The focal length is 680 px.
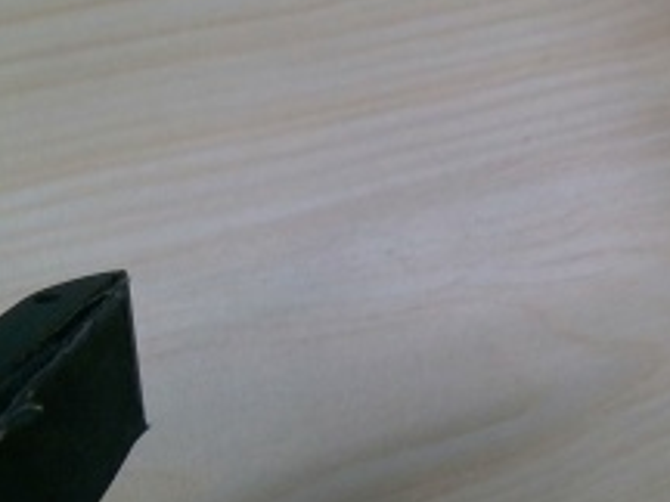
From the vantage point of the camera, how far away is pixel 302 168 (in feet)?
0.558

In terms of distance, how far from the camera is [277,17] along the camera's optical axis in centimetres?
19.0

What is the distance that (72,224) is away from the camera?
0.167m

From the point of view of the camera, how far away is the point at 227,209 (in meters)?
0.167

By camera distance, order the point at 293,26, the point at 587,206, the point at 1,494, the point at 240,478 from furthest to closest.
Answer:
the point at 293,26, the point at 587,206, the point at 240,478, the point at 1,494

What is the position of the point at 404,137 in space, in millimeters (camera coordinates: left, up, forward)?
(-18, 29, 172)

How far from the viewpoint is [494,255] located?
0.517 ft

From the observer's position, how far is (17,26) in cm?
19.4

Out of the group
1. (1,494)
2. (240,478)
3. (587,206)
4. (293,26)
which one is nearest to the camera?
(1,494)

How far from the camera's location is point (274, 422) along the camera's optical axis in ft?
0.477

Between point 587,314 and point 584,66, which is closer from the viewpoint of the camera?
point 587,314

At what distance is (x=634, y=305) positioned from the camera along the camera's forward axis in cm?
15.0

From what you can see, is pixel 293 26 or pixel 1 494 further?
pixel 293 26

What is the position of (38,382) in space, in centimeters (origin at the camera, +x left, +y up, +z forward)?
(3.0, -1.4, 7.2)

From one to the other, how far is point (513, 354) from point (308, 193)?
0.062 m

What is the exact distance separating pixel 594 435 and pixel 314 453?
6.0 centimetres

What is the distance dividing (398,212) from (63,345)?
0.100 m

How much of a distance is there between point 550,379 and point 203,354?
7.7 centimetres

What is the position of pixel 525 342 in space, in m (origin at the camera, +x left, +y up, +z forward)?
(-0.043, -0.021, 0.149)

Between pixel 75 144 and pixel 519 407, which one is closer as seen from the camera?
pixel 519 407

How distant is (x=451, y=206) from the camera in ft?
0.537

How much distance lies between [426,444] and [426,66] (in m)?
0.099
